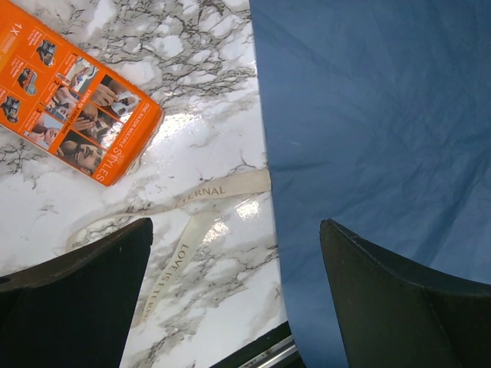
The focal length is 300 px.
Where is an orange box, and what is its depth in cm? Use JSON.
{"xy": [64, 101], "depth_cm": 28.5}
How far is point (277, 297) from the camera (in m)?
0.388
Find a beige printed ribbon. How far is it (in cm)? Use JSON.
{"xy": [249, 183], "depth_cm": 34.9}
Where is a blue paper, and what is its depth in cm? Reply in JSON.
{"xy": [376, 87], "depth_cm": 35.8}
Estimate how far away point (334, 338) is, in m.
0.408
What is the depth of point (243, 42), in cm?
32.6
